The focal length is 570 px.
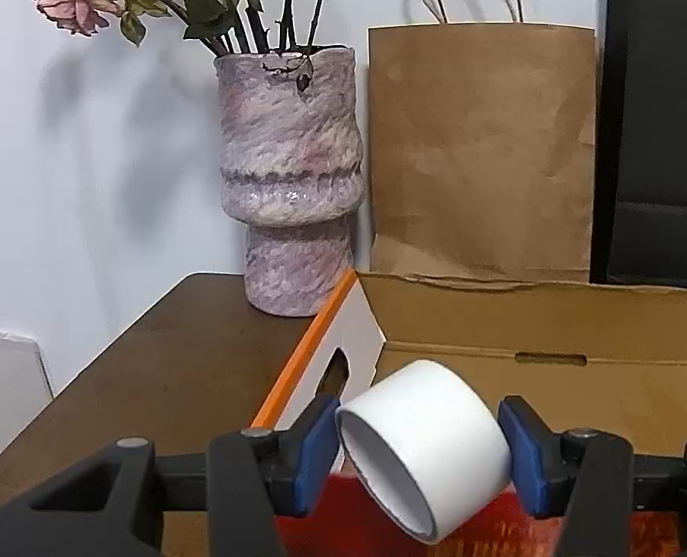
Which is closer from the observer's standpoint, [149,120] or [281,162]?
[281,162]

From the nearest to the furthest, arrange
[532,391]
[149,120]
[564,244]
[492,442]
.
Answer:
[492,442] → [532,391] → [564,244] → [149,120]

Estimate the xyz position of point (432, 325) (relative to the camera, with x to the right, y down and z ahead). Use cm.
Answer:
(7.1, 3.8, 45.4)

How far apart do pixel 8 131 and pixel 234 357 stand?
514mm

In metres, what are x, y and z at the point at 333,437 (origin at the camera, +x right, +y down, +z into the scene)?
(-0.003, 0.037, 0.131)

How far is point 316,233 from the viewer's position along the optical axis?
1.671 feet

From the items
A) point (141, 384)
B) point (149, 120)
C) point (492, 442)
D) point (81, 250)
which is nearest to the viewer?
point (492, 442)

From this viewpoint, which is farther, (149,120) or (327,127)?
(149,120)

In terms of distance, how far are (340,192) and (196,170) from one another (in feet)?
0.74

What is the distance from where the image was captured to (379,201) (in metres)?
0.54

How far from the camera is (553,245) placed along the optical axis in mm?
476

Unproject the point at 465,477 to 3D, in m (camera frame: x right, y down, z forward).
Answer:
(0.027, 0.045, 0.121)

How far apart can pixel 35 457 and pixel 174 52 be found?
0.44 meters

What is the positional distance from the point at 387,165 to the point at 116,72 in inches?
13.94

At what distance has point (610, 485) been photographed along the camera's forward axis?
7.9 centimetres

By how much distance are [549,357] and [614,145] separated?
0.602 feet

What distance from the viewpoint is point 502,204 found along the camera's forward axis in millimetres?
480

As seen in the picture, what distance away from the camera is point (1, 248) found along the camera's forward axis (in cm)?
77.3

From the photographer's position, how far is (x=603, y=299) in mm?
407

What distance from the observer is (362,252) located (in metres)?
0.60

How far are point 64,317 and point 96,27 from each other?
1.712 feet

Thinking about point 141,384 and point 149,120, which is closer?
point 141,384

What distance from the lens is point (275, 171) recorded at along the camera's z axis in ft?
1.51
